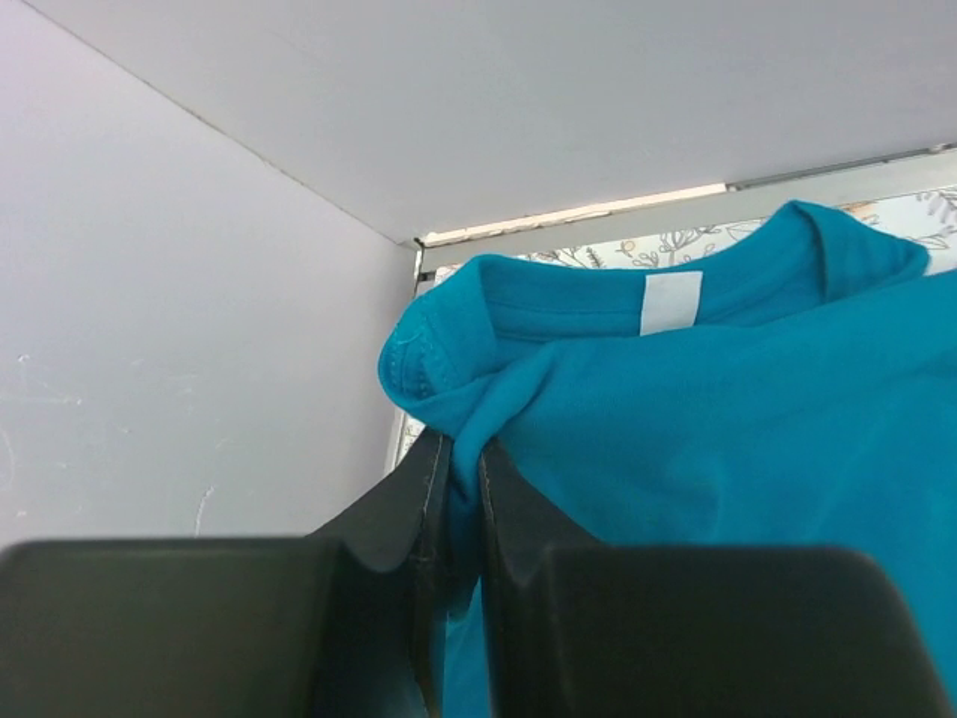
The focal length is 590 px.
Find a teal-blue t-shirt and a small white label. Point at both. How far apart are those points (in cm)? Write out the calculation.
Teal-blue t-shirt: at (788, 419), depth ≈ 18.5 cm
Small white label: at (673, 295), depth ≈ 18.2 cm
Difference in the image plane ≈ 5.4 cm
Depth difference = 18.5 - 18.2 = 0.3 cm
Total distance = sqrt(difference in the image plane^2 + depth difference^2) = sqrt(5.4^2 + 0.3^2) = 5.4 cm
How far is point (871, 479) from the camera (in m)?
0.188
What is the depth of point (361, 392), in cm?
45.0
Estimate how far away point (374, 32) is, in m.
0.268
